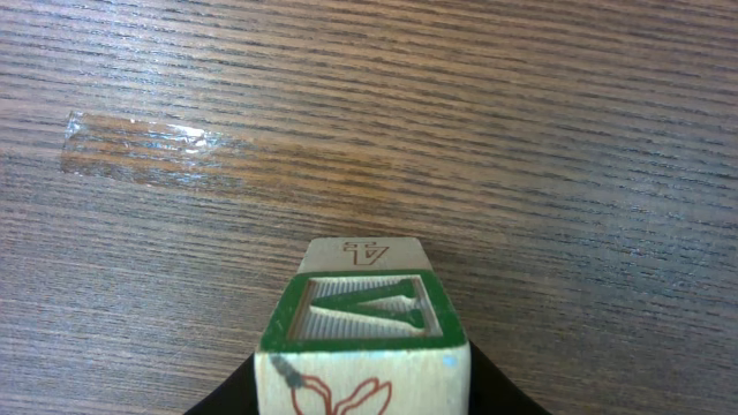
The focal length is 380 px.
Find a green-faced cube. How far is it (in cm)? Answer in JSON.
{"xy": [362, 353], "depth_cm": 5.6}
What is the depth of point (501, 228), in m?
0.109
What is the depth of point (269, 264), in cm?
11.2
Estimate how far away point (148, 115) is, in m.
0.103
